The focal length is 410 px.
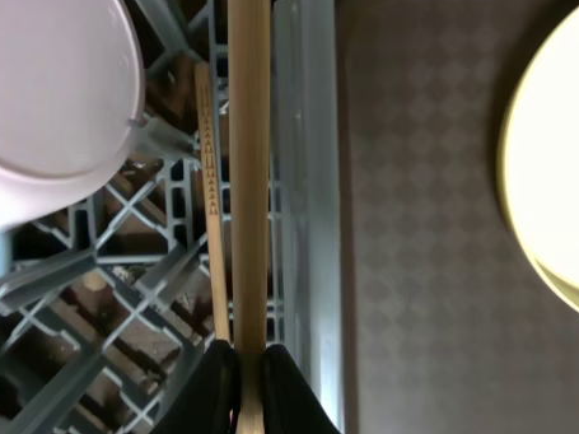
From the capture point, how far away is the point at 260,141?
7.3cm

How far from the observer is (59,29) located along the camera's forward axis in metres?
0.12

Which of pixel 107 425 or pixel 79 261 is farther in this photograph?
pixel 107 425

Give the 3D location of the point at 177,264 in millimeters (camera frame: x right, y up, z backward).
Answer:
(-55, -23, -197)

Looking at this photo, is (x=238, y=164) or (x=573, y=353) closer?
(x=238, y=164)

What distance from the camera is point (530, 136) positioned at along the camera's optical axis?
22.5 cm

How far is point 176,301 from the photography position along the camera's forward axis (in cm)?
21.7

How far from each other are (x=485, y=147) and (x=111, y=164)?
18.7cm

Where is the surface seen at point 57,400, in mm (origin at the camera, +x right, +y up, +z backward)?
(-118, -94, -200)

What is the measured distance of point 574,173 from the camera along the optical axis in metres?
0.23

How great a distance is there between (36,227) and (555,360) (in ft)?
0.95

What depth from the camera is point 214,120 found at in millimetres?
199

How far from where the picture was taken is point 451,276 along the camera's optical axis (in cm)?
23.1

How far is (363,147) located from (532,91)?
9.0 cm

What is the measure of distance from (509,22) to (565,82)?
4.2cm

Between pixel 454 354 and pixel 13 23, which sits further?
pixel 454 354

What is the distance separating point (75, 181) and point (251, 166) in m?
0.09

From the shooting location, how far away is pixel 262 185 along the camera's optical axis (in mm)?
76

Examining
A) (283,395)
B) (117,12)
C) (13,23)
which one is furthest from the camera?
(117,12)

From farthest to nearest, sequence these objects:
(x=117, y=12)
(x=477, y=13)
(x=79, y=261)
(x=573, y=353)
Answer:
(x=573, y=353) → (x=477, y=13) → (x=79, y=261) → (x=117, y=12)

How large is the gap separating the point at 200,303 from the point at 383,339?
102 mm

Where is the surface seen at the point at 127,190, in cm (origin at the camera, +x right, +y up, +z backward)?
(-8.1, 1.3, -19.9)

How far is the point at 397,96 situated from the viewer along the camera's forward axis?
0.722 feet
